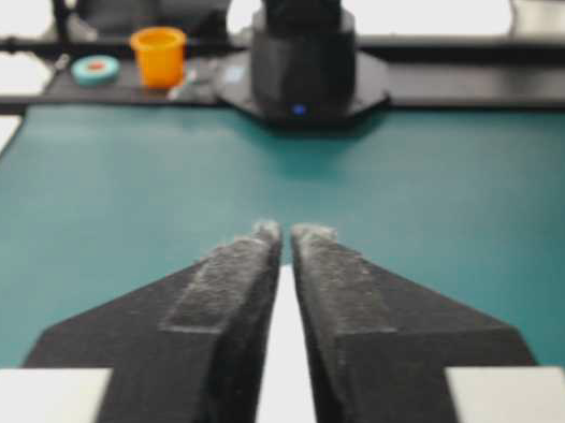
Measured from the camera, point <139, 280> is 0.577 m away.
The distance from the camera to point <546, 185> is 0.686 m.
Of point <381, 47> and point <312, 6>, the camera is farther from point <381, 47>.
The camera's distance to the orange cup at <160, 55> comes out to 0.878 m.
